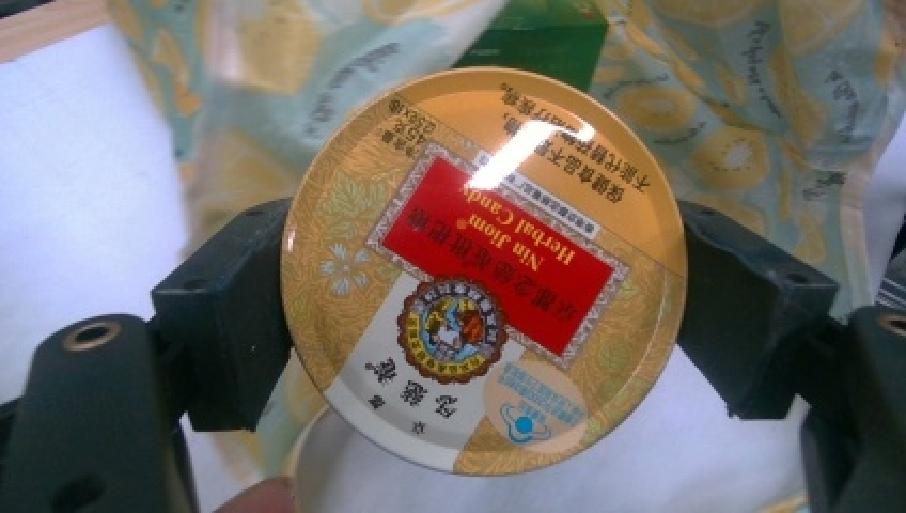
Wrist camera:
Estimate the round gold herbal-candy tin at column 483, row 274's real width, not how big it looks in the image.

Around 6.3 centimetres across.

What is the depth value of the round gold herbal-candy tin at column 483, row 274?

Around 7.2 centimetres.

